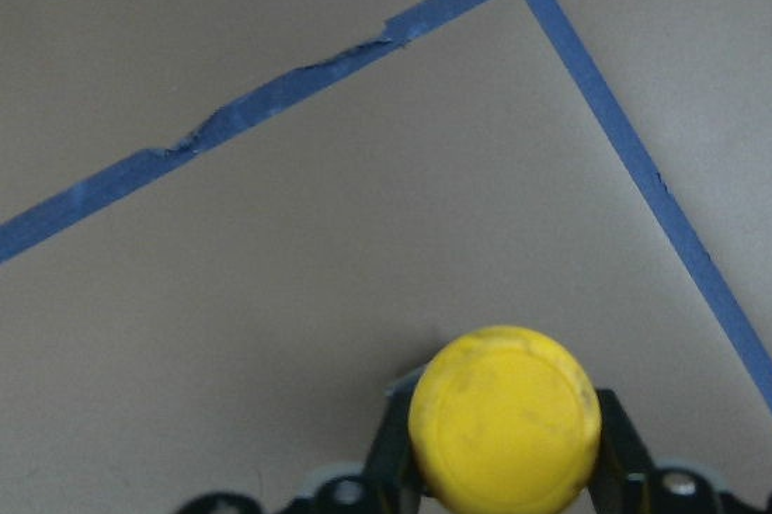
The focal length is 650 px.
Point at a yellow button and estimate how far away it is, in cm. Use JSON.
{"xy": [503, 414], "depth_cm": 13.6}
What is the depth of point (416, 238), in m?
0.209
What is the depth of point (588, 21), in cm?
22.8
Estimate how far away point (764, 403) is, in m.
0.225
